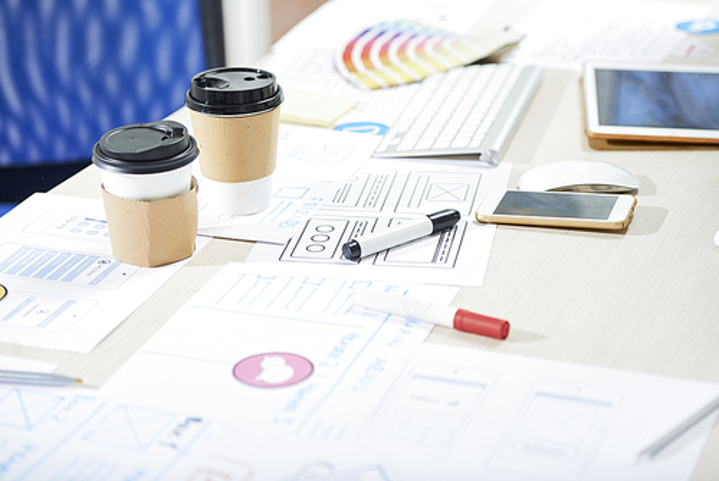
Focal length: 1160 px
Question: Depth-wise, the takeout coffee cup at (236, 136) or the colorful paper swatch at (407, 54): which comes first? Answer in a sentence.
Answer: Of the takeout coffee cup at (236, 136) and the colorful paper swatch at (407, 54), the shallower in depth is the takeout coffee cup.

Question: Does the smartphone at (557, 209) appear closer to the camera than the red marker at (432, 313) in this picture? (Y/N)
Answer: N

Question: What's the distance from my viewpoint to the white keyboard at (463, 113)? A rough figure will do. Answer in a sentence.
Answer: In camera coordinates, the white keyboard at (463, 113) has a depth of 118 cm.

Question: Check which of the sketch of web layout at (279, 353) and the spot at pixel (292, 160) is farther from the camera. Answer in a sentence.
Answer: Measured from the camera, the farther of the sketch of web layout at (279, 353) and the spot at pixel (292, 160) is the spot at pixel (292, 160).

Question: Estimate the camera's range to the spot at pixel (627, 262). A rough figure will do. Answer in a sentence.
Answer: The spot at pixel (627, 262) lies at roughly 91 cm from the camera.

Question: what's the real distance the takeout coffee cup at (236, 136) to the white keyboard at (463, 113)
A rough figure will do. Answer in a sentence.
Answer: The white keyboard at (463, 113) lies at a distance from the takeout coffee cup at (236, 136) of about 32 cm.

